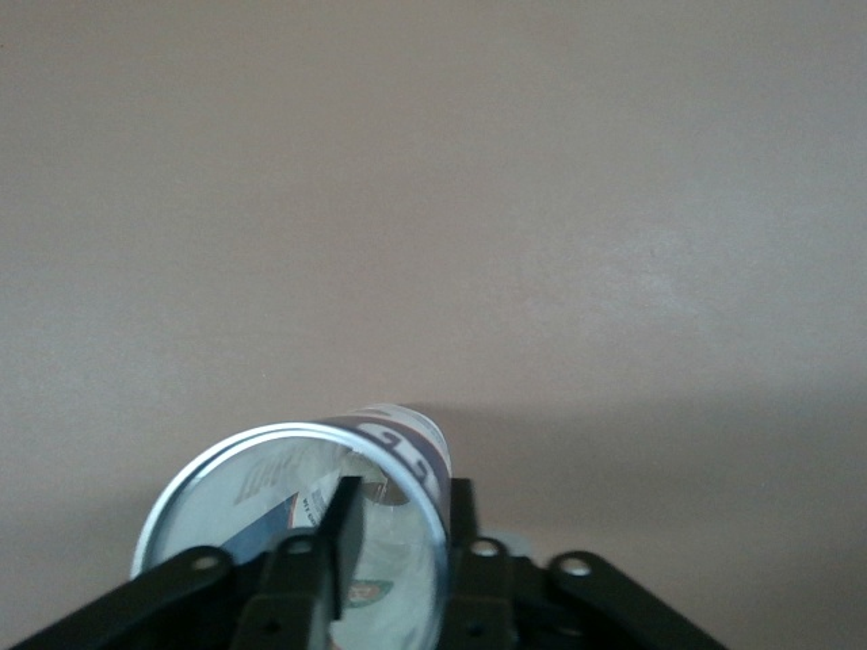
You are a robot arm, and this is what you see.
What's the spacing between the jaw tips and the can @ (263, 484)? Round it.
Approx. 2 inches
